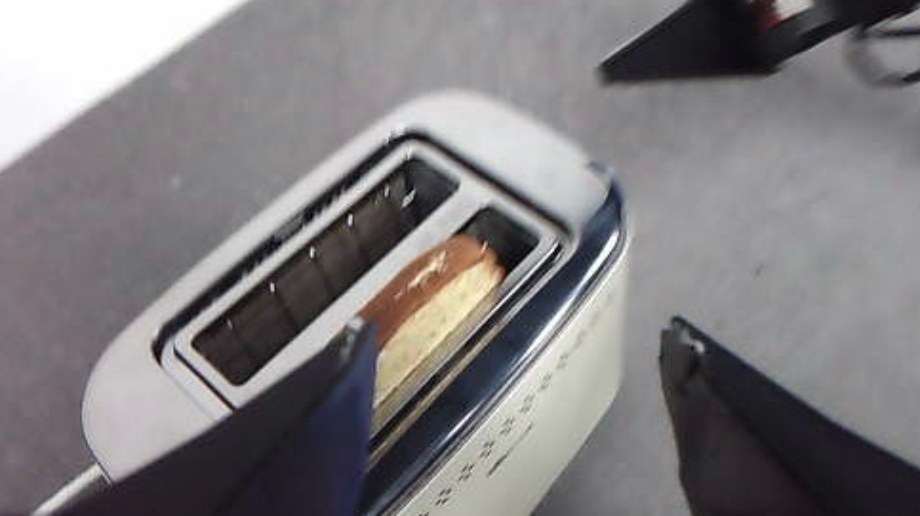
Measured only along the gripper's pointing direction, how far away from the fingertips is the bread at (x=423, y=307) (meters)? approximately 0.188 m
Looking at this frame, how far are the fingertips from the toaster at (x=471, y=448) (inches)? approximately 9.9 in
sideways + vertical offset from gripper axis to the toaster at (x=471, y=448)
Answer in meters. 0.021 m left and 0.166 m down
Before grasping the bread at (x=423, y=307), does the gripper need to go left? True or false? true
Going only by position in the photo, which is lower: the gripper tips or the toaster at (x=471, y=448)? the toaster at (x=471, y=448)
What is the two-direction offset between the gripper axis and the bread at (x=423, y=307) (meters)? 0.039 m left and 0.098 m down
